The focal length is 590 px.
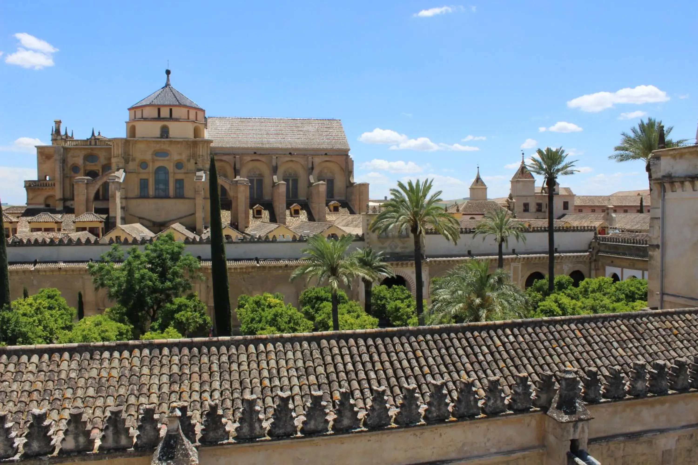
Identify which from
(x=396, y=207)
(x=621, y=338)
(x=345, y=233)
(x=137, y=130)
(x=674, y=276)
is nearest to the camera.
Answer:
(x=621, y=338)

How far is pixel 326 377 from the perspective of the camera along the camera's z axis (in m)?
9.38

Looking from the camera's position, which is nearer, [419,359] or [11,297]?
[419,359]

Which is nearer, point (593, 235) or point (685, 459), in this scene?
point (685, 459)

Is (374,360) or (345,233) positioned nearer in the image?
(374,360)

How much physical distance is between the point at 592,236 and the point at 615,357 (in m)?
32.8

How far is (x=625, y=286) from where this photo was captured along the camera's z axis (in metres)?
29.6

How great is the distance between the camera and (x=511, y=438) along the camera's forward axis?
30.0ft

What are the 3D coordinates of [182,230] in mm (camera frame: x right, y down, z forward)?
(-10644, -96, 37344)

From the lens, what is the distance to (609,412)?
9.55 metres

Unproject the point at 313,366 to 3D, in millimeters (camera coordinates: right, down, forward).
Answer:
(-588, 2195, 9586)

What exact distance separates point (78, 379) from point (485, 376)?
645cm

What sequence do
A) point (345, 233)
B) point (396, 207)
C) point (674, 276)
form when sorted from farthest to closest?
point (345, 233)
point (396, 207)
point (674, 276)

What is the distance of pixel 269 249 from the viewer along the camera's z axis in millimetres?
34031

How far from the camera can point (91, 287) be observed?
30.4 metres

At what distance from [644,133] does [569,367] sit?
111 feet

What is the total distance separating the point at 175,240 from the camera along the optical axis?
31297 millimetres

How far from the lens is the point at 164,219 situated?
140 ft

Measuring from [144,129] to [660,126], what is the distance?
33.7m

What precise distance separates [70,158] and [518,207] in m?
47.3

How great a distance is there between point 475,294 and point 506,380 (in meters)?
11.1

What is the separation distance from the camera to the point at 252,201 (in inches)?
1967

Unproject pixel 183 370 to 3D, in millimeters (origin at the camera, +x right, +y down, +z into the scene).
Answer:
(-2634, 2194, 9305)
